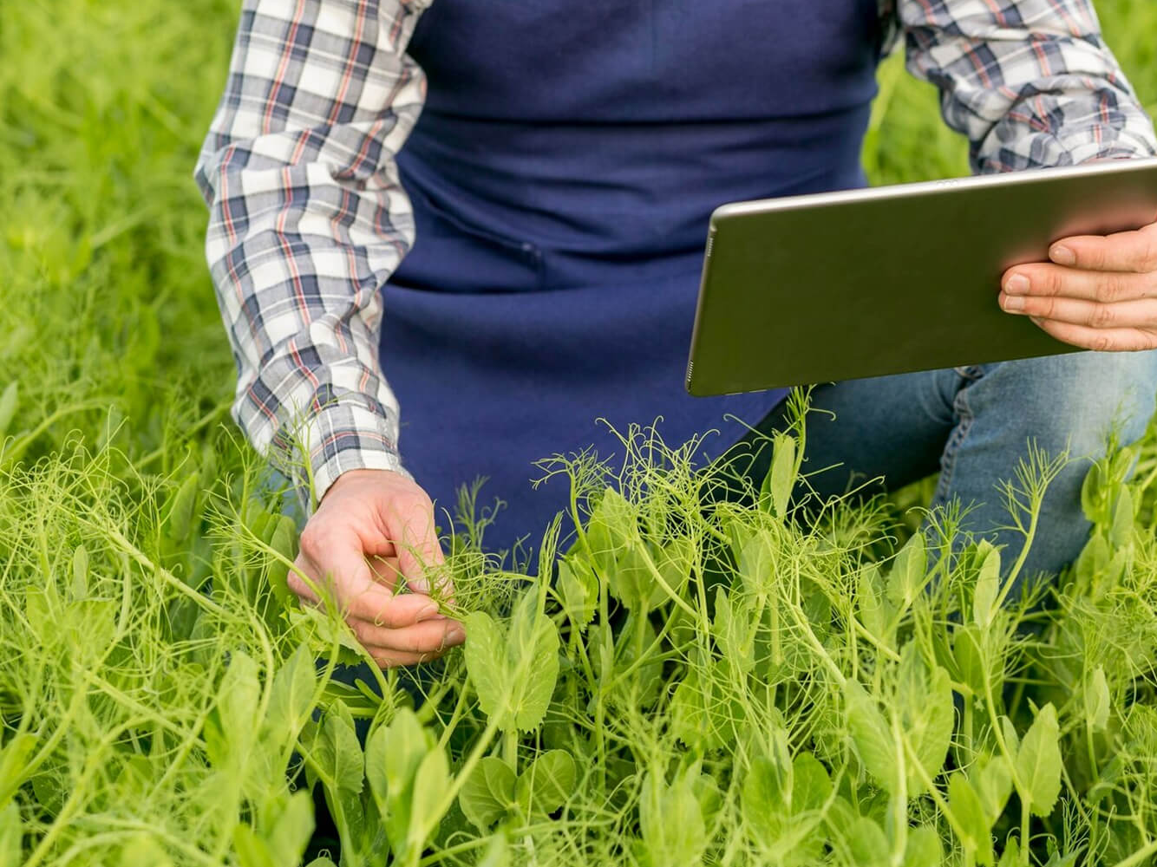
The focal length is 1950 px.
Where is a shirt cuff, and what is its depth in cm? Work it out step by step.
Pixel: (341, 446)
Edge pixels: (289, 463), (395, 426)
Size in pixels = √((395 − 289)² + (463 − 426)²) = 112 px
True size ≈ 7.5 cm
Depth = focal length × true size ÷ size in pixels = 1950 × 7.5 ÷ 112 = 130.6 cm
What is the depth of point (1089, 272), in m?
1.271
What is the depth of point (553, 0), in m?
1.440
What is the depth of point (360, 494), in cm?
124.1
